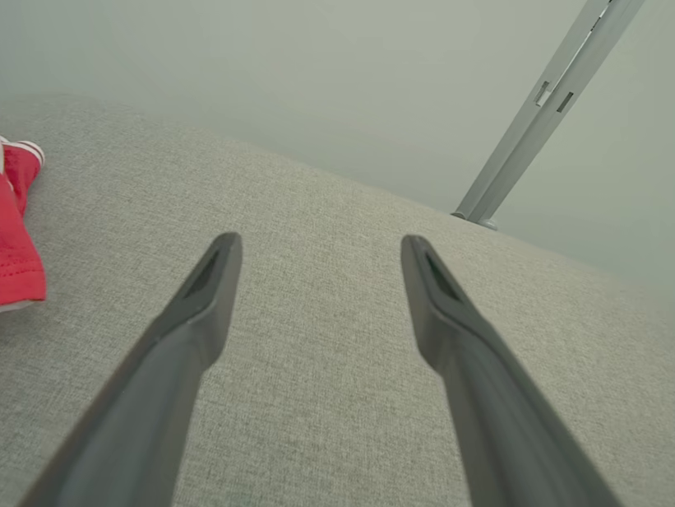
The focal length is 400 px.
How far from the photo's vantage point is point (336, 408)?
0.21 m

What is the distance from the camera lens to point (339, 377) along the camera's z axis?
0.747 ft

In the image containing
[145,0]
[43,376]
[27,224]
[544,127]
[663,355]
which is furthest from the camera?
[544,127]

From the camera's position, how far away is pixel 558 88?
0.65 m

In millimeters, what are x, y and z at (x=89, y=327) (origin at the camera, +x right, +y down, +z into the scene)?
(-124, 38, 193)

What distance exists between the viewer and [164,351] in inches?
2.70

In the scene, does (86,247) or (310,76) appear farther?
(310,76)

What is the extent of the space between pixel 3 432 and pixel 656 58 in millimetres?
862

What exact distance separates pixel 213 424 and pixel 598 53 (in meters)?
0.74

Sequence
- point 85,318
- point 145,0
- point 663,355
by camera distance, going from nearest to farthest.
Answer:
point 85,318 → point 663,355 → point 145,0

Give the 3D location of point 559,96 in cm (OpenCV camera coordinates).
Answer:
(35.9, -25.5, 66.1)

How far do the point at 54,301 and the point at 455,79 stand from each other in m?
0.63

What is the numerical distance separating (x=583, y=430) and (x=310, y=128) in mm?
577

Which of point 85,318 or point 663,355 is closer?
point 85,318

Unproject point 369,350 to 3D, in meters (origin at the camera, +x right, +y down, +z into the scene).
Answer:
(0.019, 0.058, 0.250)

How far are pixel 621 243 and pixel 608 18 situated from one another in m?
0.43

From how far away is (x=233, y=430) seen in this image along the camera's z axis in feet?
0.61

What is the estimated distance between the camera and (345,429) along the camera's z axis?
0.680ft

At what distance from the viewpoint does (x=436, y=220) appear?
43.1 centimetres

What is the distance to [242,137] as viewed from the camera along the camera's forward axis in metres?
0.71

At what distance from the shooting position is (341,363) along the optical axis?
235 mm

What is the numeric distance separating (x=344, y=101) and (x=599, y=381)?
52.9 centimetres
